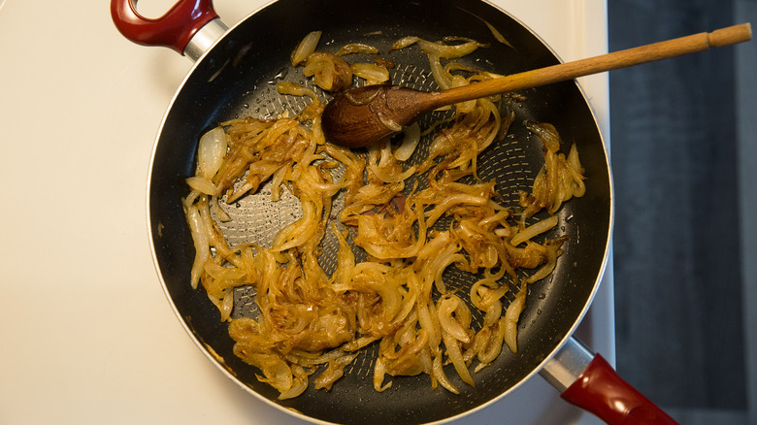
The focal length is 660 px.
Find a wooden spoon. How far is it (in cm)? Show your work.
Pixel: (409, 105)
Endpoints: (321, 122), (749, 29)
Size in the image = √((749 − 321)² + (122 − 29)²) = 438 px
True size ≈ 28.8 cm
Distance from the camera = focal length × true size ÷ size in the image = 660 × 28.8 ÷ 438 = 43.4 cm
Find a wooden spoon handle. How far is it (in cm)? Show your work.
Pixel: (596, 64)
Endpoints: (430, 102), (750, 29)
Size in the image = √((750 − 430)² + (102 − 29)²) = 328 px
True size ≈ 19.0 cm
Distance from the camera = focal length × true size ÷ size in the image = 660 × 19.0 ÷ 328 = 38.2 cm
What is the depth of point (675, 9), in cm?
62.1
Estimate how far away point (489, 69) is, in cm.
48.0
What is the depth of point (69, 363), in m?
0.462
